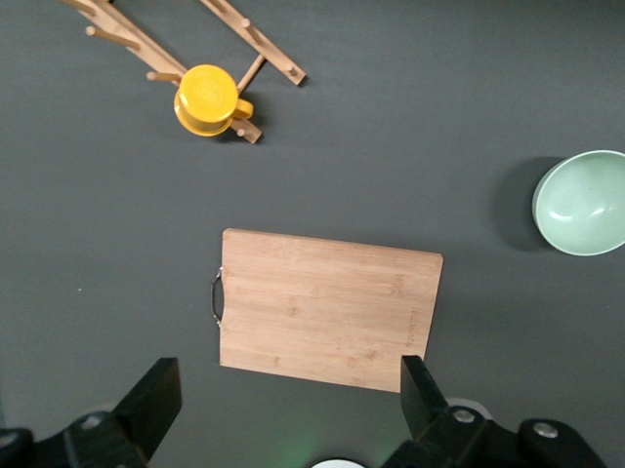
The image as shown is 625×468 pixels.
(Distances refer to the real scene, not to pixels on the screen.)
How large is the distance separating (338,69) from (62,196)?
0.476m

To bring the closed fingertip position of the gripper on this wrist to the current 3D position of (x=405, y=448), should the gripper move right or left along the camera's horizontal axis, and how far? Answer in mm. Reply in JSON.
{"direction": "right", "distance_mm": 31}

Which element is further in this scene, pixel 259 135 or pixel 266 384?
pixel 266 384

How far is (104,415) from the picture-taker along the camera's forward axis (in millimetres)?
109

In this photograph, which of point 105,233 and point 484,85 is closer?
point 484,85

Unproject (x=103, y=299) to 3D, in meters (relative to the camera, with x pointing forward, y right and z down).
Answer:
(0.645, -0.365, 0.106)

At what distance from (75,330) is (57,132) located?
0.340 metres

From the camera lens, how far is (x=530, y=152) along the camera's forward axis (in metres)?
0.513

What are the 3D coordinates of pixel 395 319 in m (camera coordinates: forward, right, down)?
(0.581, 0.124, 0.125)

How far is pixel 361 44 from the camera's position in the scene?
50.2cm

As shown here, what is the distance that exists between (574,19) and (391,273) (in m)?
0.400

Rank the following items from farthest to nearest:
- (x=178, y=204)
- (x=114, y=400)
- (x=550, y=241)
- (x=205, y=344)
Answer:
(x=114, y=400) > (x=205, y=344) > (x=178, y=204) > (x=550, y=241)

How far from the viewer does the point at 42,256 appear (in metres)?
0.637

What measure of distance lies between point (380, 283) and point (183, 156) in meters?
0.353

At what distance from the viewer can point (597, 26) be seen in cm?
46.8

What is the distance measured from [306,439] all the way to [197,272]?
0.354 metres

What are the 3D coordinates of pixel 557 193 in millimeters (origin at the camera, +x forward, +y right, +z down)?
(512, 330, -61)

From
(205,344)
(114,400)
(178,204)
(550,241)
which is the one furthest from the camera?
(114,400)

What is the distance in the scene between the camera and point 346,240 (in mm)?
571

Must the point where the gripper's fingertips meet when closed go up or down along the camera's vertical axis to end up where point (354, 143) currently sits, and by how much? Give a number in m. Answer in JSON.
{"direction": "up", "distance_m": 0.196}

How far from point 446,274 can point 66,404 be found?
0.732 m

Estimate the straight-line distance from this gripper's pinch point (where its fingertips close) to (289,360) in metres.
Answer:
0.478

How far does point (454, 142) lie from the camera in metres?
0.520

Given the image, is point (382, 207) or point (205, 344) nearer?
point (382, 207)

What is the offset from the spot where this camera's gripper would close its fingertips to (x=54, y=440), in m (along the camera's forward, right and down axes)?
(-0.058, -0.063, -0.005)

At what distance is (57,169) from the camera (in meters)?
0.595

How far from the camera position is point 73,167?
1.938 feet
